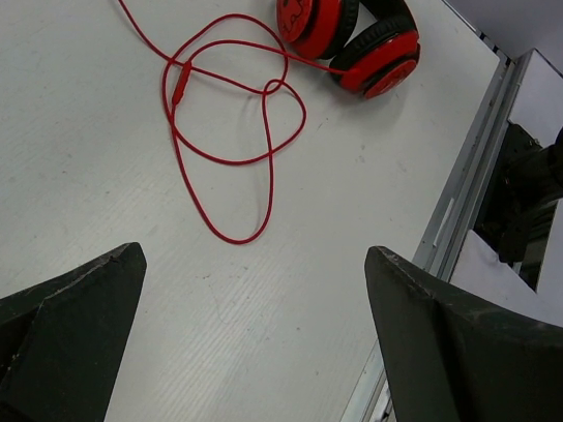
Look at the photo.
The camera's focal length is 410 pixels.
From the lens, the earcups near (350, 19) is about 0.37 m away.
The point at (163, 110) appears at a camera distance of 0.34 m.
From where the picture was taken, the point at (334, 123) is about 0.42 m away.
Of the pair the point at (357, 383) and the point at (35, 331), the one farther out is the point at (357, 383).
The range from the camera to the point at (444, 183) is 0.47 m.
